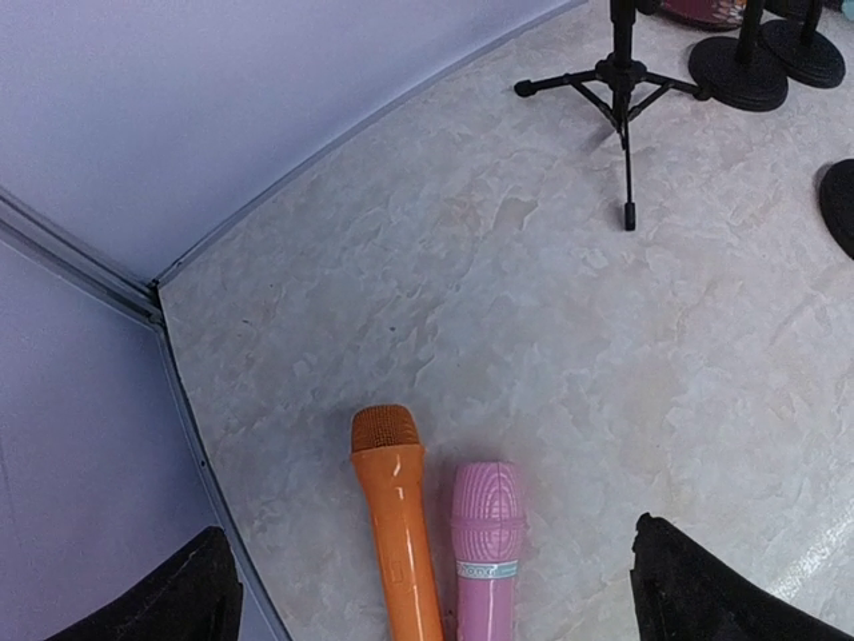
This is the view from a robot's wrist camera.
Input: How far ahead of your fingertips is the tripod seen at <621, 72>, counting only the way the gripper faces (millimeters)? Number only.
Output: 297
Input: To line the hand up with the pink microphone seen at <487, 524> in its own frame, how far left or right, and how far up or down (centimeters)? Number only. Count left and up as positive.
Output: -3.3, -12.6
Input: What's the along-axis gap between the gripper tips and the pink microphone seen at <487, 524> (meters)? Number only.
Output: 0.112
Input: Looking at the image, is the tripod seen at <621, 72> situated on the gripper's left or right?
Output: right
